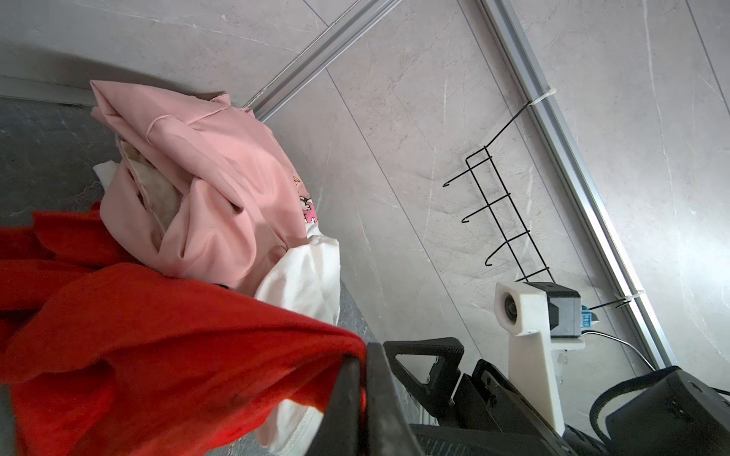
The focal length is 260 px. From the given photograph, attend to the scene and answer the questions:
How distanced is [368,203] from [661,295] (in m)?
0.565

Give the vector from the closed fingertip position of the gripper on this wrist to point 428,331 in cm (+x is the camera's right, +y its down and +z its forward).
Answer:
(15.2, 20.3, 51.2)

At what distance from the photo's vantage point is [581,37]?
1.332 feet

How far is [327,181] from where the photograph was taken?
578 mm

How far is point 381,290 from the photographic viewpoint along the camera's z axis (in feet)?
2.006

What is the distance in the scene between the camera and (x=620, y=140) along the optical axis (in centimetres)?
42.6

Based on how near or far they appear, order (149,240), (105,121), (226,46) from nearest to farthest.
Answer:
(149,240), (105,121), (226,46)

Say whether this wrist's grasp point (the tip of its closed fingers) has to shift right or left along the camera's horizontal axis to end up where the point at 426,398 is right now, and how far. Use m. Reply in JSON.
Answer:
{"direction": "right", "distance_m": 0.058}

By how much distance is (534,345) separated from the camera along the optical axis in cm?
17.5

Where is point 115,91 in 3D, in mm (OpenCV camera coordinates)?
(-193, -91, 197)

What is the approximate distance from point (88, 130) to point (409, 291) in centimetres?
56.6

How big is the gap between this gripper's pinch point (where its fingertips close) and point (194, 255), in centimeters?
14.3

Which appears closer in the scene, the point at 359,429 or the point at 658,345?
the point at 359,429

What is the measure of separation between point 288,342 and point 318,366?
0.016m

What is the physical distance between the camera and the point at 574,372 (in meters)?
0.539

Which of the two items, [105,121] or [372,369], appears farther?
[105,121]

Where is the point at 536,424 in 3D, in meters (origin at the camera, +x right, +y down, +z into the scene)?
(0.104, 0.118, 0.155)

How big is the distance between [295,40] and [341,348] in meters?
0.492

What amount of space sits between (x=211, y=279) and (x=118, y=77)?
29.6 centimetres

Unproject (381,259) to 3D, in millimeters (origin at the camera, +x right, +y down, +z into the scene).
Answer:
(40, 91, 591)

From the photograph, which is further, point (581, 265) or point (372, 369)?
point (581, 265)

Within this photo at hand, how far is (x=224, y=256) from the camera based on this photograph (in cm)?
18.5

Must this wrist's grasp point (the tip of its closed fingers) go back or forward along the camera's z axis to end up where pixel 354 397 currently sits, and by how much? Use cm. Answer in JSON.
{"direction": "back", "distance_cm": 2.7}

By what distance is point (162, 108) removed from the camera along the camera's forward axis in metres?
0.196

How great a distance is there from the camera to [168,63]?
0.330 meters

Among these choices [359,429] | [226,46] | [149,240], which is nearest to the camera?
[359,429]

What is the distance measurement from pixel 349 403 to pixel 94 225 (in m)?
0.240
